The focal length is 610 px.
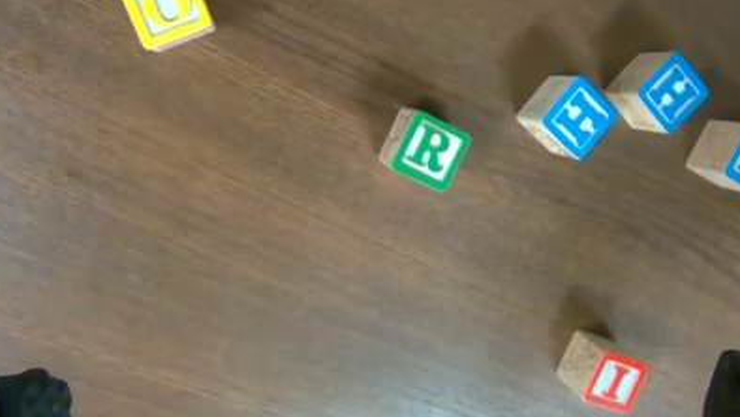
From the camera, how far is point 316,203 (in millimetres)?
311

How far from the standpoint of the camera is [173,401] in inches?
12.58

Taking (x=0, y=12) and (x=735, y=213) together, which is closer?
(x=0, y=12)

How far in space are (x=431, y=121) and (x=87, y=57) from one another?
0.529 feet

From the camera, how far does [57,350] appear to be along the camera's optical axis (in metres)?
0.30

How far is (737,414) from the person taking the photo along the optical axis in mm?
82

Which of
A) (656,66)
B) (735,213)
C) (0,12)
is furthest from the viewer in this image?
(735,213)

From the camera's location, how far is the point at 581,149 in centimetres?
29.9

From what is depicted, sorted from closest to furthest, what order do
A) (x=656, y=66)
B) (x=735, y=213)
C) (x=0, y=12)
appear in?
1. (x=0, y=12)
2. (x=656, y=66)
3. (x=735, y=213)

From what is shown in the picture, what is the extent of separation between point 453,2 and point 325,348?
19.1 cm

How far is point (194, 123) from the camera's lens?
0.958 feet

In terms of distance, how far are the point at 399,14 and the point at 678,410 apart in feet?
0.97

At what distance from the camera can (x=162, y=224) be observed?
300 mm

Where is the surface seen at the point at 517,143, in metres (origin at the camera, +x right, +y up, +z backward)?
(0.079, 0.035, -0.324)

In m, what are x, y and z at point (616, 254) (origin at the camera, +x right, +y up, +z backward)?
(0.141, -0.026, -0.350)

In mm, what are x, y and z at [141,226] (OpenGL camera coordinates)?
(-111, -9, -298)

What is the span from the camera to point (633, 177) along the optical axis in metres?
0.34

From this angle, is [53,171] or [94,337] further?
[94,337]

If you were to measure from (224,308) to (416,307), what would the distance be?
10.1cm

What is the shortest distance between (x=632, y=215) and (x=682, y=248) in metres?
0.04

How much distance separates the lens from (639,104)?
0.30 meters

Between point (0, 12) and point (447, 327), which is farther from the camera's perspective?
point (447, 327)

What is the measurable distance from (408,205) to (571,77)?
10.3cm
